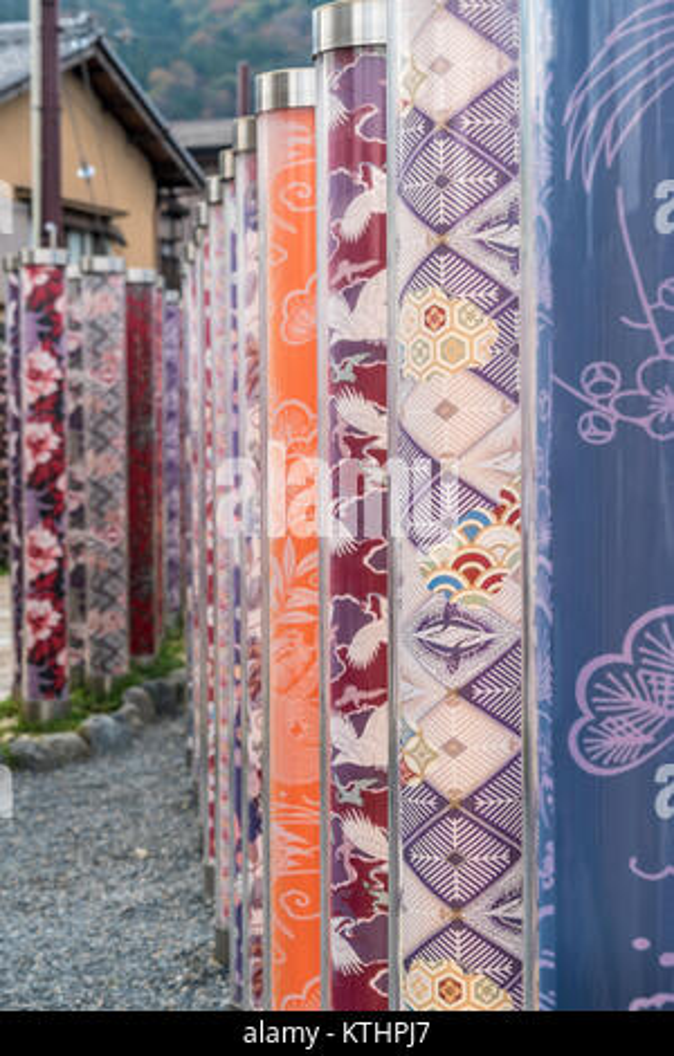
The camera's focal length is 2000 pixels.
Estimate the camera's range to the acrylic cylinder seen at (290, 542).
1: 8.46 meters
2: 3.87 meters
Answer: 2: 3.87 meters
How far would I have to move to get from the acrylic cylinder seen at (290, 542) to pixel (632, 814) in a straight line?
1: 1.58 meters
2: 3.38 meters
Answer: 1: 1.58 meters
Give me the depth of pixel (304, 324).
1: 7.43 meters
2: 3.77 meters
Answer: 2: 3.77 meters
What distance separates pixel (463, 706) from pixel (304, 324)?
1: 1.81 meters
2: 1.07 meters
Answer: 2: 1.07 meters
